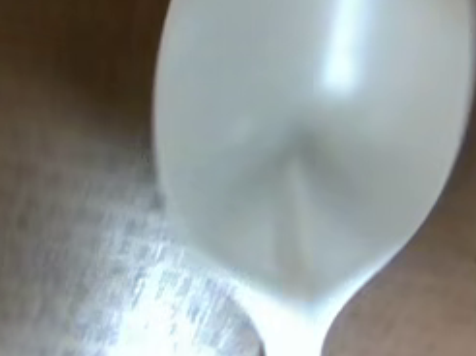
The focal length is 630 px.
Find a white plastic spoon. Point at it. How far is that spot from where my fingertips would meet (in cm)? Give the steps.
Where the fingertips would meet: pixel (189, 344), depth ≈ 9.5 cm
White plastic spoon: pixel (320, 41), depth ≈ 7.5 cm
Ahead = object depth - fingertip depth = 7.5 - 9.5 = -2.0 cm
Right of the fingertips ≈ 1.6 cm
Down from the fingertips ≈ -4.3 cm
Distance = √(ahead² + right² + down²) = √((-2.0)² + 1.6² + (-4.3)²) = 5.0 cm
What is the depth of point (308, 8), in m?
0.073
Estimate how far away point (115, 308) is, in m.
0.095
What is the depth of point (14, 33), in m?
0.079
